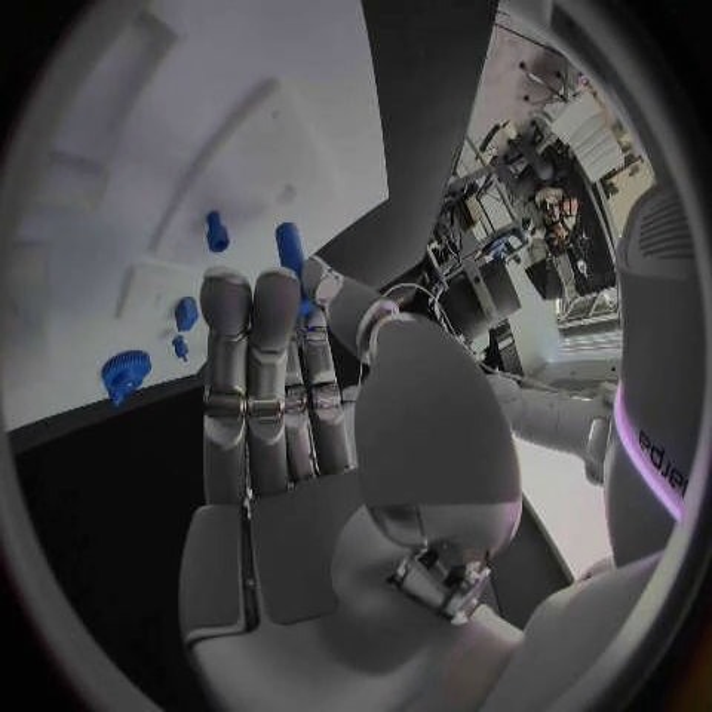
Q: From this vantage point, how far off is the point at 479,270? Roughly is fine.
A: around 1061 millimeters
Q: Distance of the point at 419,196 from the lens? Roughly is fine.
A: around 226 millimeters
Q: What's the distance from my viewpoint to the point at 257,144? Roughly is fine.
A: around 78 millimeters
